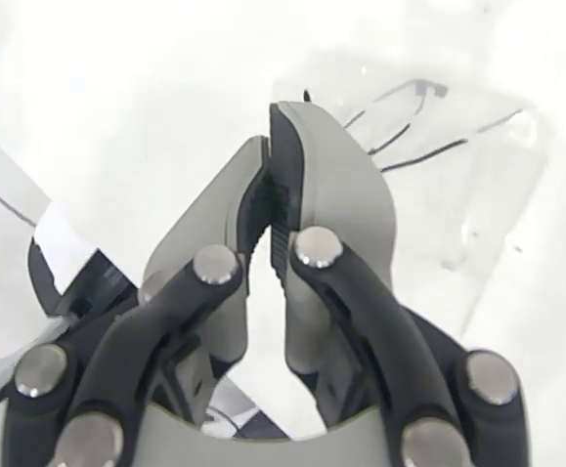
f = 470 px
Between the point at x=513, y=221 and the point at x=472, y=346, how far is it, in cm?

About 7.8 cm apart.

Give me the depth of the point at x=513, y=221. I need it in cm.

Close to 20.1 cm.

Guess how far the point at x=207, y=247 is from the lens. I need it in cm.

Estimated at 9.2 cm.

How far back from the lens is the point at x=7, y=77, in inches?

Approximately 10.8 in.

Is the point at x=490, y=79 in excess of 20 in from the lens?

No

